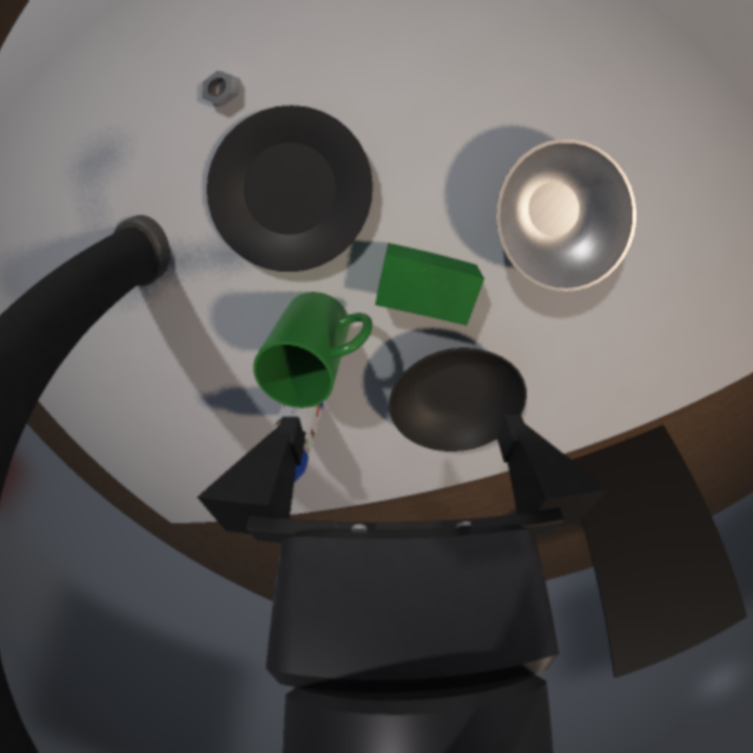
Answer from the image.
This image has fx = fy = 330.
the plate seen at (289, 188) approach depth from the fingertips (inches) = 9.2
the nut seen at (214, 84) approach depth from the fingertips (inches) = 9.5
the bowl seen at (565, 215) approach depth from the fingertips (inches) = 8.5
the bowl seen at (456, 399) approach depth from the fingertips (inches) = 8.3
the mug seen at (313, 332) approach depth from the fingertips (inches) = 6.0
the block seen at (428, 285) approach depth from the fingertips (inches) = 7.3
